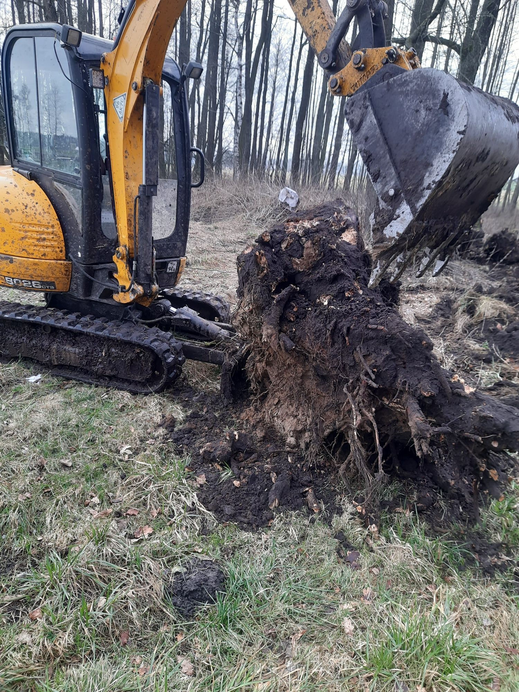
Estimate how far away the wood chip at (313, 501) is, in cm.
302.9
